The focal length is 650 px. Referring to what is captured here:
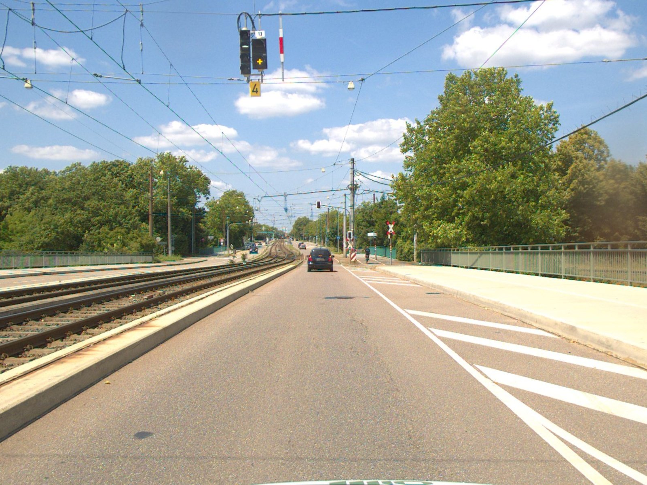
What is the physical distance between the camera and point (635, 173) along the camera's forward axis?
54.3m

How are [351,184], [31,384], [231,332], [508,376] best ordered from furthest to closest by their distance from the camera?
[351,184]
[231,332]
[508,376]
[31,384]

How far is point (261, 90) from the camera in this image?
17.3m

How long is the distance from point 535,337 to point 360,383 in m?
4.66

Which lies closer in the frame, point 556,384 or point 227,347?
point 556,384

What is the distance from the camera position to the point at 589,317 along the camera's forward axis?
11173 millimetres

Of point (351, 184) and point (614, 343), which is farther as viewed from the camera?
point (351, 184)

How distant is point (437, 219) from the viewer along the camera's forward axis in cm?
4559

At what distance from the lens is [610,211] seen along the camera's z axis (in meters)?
58.0

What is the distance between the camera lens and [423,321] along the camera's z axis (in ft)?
42.2

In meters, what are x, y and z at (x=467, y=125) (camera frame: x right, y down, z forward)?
(10.21, -7.95, 45.95)

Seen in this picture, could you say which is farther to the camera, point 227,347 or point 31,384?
point 227,347

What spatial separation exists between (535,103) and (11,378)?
48.6 metres

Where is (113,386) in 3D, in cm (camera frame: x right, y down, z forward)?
(-221, 145, 696)

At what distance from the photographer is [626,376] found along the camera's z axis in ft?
24.8

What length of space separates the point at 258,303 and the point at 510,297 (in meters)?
6.27

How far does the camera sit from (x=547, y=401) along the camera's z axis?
249 inches

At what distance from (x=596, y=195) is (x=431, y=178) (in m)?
17.2

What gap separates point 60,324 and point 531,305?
30.1 ft

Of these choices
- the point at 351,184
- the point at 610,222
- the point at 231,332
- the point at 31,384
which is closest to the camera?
the point at 31,384

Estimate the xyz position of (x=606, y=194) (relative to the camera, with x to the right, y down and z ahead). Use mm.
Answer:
(24929, -4008, 56635)

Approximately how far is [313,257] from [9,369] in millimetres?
36906

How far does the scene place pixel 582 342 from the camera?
10.1 metres
